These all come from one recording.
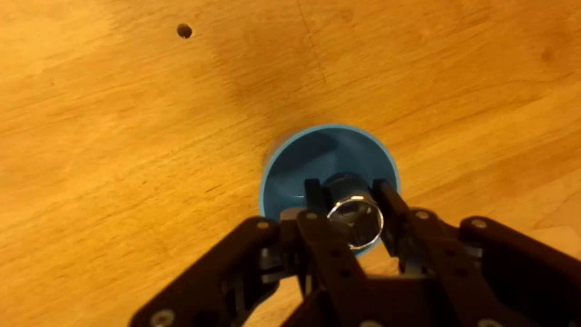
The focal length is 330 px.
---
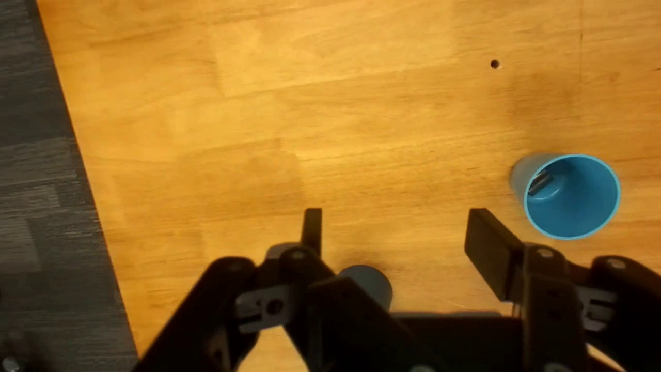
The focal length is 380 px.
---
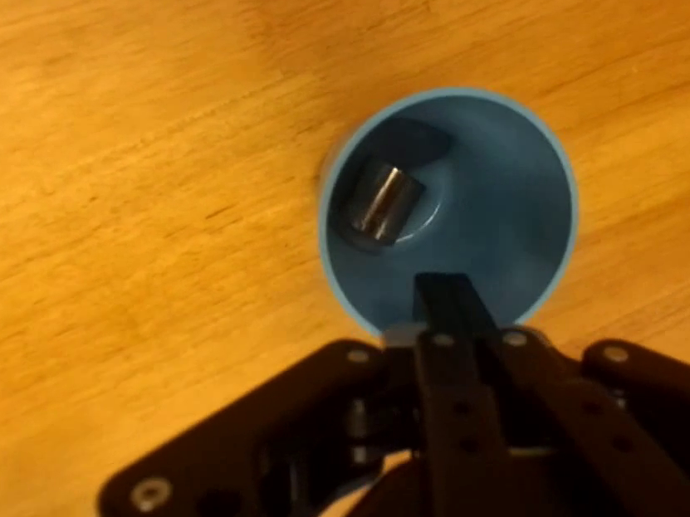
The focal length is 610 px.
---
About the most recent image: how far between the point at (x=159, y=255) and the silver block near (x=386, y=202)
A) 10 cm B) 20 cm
A
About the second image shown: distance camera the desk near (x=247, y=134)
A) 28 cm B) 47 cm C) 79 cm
B
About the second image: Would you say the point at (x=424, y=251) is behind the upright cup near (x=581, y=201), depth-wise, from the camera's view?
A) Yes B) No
A
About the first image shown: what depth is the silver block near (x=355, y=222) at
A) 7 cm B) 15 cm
B
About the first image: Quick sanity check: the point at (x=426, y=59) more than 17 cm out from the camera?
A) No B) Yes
B
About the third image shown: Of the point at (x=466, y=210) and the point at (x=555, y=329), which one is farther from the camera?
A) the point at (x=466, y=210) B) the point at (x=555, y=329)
B
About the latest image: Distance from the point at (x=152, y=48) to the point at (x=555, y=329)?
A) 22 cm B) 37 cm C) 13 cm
A
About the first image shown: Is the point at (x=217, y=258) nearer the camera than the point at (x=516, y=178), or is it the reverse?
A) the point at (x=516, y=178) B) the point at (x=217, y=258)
B
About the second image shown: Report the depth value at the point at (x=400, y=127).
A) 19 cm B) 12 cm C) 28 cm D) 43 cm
D
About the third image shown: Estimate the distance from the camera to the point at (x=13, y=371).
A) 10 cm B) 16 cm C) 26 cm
C
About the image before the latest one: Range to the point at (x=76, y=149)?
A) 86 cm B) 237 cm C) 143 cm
C
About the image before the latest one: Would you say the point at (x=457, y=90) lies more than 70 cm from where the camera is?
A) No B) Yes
A
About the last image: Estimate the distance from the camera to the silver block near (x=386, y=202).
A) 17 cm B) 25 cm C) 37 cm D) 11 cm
B
